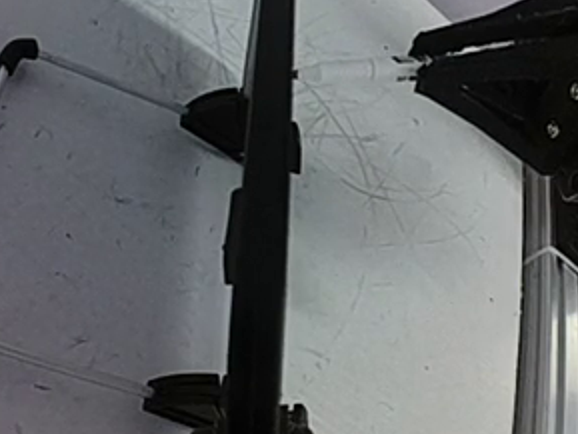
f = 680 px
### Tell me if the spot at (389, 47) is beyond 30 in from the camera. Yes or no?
No.

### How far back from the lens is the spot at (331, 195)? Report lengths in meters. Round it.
0.42

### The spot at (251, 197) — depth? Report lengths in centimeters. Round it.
8

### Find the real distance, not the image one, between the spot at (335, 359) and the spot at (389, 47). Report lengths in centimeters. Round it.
32

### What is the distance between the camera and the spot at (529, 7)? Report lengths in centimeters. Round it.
26

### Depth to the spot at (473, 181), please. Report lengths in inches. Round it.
21

